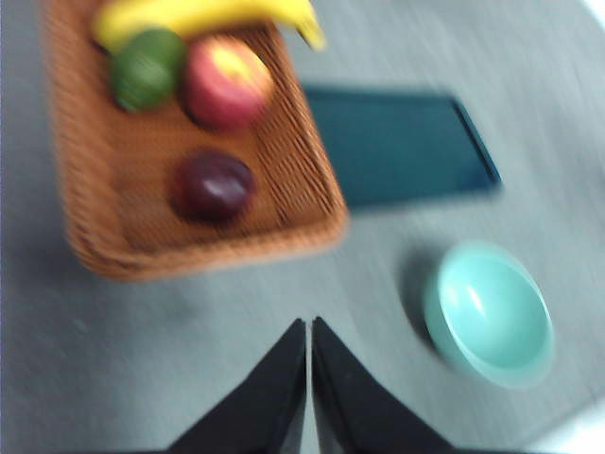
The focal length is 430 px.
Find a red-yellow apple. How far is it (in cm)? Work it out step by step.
Location: (228, 82)
Opposite edges: (228, 38), (228, 129)
Apparent span = 129 - 38 = 91 px
Physical span ≈ 7.3 cm
Depth = focal length * physical span / apparent span = 430 * 7.3 / 91 = 34.5 cm
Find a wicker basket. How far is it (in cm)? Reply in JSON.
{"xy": [312, 181], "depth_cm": 36.2}
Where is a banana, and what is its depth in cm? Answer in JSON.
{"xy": [203, 15], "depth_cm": 38.3}
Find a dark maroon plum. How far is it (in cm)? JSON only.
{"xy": [215, 187], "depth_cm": 31.0}
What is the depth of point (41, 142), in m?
0.339
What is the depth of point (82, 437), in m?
0.270
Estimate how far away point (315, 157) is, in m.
0.360
